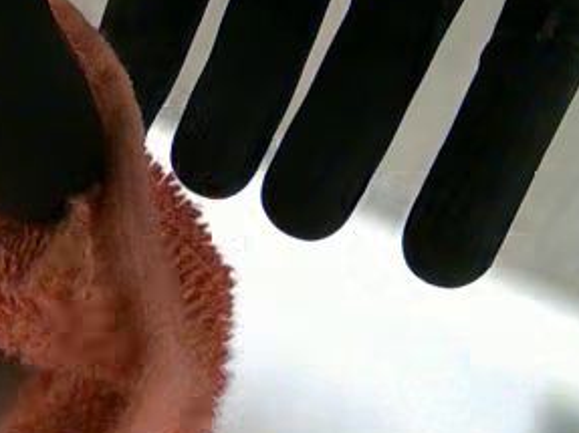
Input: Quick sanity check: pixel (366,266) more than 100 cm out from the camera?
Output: No
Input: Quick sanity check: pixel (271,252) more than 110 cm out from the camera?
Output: No
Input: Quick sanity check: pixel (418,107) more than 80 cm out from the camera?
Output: No
